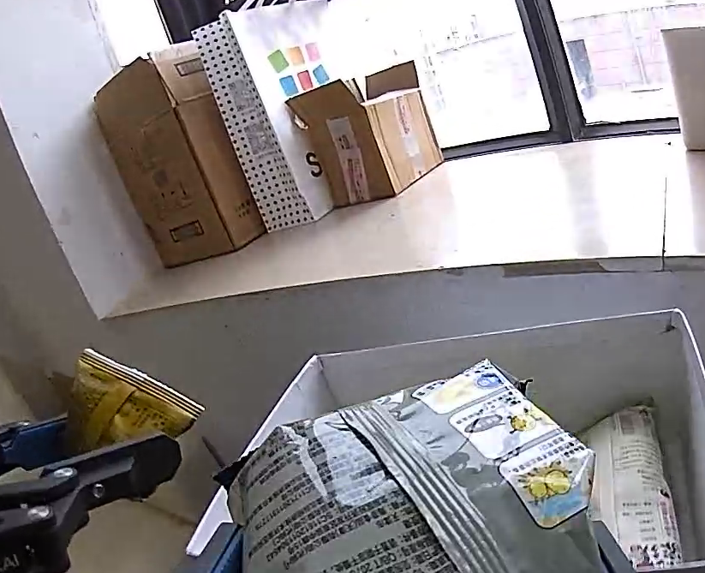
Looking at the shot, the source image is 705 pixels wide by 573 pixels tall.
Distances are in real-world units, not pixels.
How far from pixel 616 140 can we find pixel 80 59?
0.998 meters

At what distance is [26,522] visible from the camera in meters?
0.112

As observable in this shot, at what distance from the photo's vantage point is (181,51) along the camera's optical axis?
82.3 centimetres

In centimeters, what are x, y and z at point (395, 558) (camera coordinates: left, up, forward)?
(-0.7, -4.6, 8.2)

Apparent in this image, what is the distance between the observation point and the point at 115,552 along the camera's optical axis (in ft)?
2.883

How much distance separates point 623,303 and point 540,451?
35.2 centimetres

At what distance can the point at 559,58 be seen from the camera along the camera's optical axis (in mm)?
815

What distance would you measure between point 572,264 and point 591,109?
59.4 centimetres

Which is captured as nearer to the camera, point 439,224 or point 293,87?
point 439,224

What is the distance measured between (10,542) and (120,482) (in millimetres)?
52

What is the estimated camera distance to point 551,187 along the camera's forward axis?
24.56 inches

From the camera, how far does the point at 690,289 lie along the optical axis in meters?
0.357

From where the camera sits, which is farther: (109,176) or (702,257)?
(109,176)

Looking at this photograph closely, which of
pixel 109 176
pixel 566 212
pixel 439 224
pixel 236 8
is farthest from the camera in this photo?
pixel 236 8

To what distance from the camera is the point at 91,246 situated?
0.910 meters

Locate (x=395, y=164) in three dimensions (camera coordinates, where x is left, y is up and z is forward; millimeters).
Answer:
(-67, 202, 852)

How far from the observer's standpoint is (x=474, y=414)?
0.372ft

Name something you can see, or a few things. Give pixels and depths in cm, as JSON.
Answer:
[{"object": "gold bag", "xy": [121, 401], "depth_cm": 18.8}, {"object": "grey snack bag", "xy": [408, 536], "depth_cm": 8.5}]
